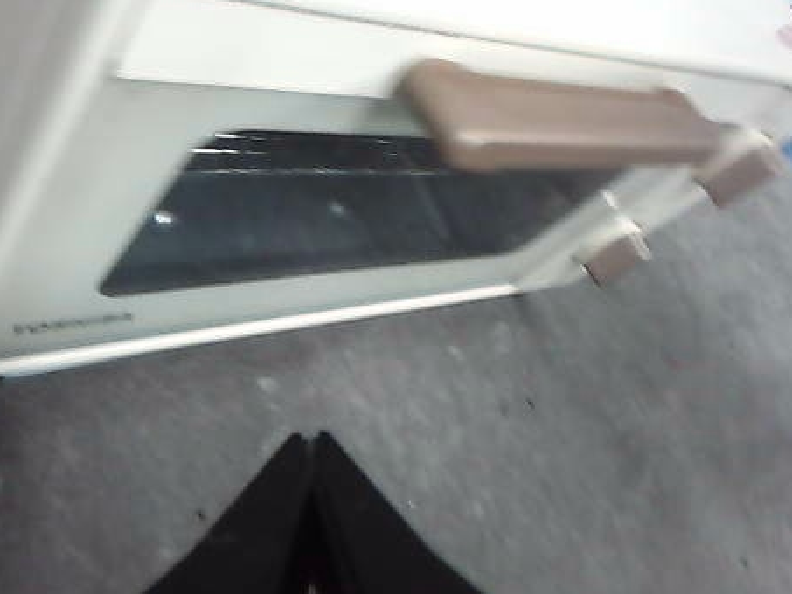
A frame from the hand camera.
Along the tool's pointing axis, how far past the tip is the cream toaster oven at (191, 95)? 2.8 in
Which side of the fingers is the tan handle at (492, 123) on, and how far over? 1.7 in to the right
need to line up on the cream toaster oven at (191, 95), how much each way 1.1 in to the left / 1.8 in up
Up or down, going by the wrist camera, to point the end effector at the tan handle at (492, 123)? up
